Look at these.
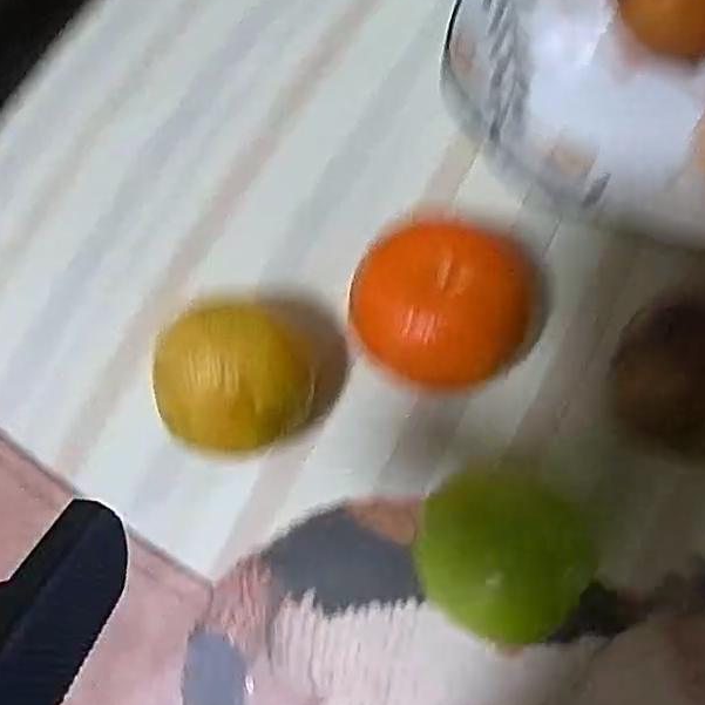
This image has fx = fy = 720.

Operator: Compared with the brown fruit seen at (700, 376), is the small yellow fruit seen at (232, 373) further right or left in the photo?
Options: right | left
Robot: left
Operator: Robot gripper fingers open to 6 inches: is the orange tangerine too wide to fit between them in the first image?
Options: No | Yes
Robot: No
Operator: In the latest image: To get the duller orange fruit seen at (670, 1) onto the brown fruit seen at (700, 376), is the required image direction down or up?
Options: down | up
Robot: down
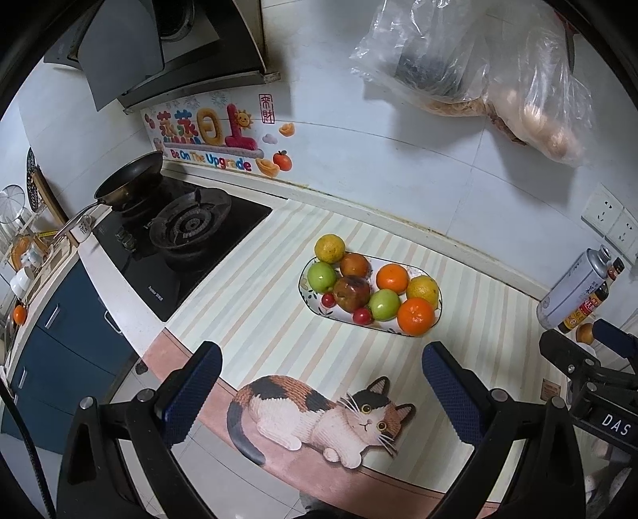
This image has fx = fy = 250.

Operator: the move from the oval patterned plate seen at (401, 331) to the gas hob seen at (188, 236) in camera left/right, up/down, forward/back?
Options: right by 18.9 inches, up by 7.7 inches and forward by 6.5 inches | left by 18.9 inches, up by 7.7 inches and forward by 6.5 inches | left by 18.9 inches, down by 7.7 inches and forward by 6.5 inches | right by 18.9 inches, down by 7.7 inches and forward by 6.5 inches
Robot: left by 18.9 inches, up by 7.7 inches and forward by 6.5 inches
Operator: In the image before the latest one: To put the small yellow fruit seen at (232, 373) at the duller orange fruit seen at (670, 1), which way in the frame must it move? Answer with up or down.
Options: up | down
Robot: up
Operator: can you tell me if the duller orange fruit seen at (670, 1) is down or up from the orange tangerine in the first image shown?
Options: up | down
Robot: up
